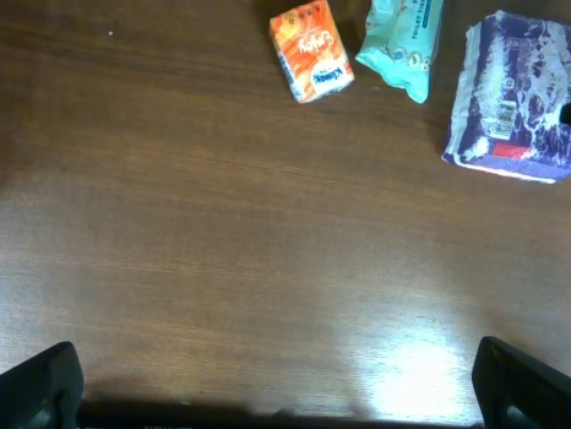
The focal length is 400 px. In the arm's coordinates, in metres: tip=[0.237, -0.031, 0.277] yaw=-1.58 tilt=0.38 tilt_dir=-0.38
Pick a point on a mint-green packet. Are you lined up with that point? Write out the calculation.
Mint-green packet: pixel (403, 20)
Going straight down, the gripper lands at: (234, 226)
Error right in the picture ≈ 0.140 m
Error up in the picture ≈ 0.180 m
Picture right, in the arm's axes = (cos(yaw), sin(yaw)) = (cos(-1.58), sin(-1.58)) = (-0.009, -1.000)
Picture up, in the arm's axes = (-sin(yaw), cos(yaw)) = (1.000, -0.009)
Move = error right * picture right + error up * picture up = 0.140 * (-0.009, -1.000) + 0.180 * (1.000, -0.009) = (0.179, -0.142) m
Target = tip + move = (0.237, -0.031) + (0.179, -0.142) = (0.416, -0.173) m
Distance to move = sqrt(0.179^2 + (-0.142)^2) = 0.228 m
Lined up (within 0.02 m)? 0.228 >= 0.02, so no
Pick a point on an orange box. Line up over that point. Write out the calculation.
Orange box: pixel (305, 36)
Going straight down, the gripper lands at: (234, 226)
Error right in the picture ≈ 0.059 m
Error up in the picture ≈ 0.169 m
Picture right, in the arm's axes = (cos(yaw), sin(yaw)) = (cos(-1.58), sin(-1.58)) = (-0.009, -1.000)
Picture up, in the arm's axes = (-sin(yaw), cos(yaw)) = (1.000, -0.009)
Move = error right * picture right + error up * picture up = 0.059 * (-0.009, -1.000) + 0.169 * (1.000, -0.009) = (0.168, -0.061) m
Target = tip + move = (0.237, -0.031) + (0.168, -0.061) = (0.405, -0.092) m
Distance to move = sqrt(0.168^2 + (-0.061)^2) = 0.179 m
Lined up to begin with (within 0.02 m)? 0.179 >= 0.02, so no
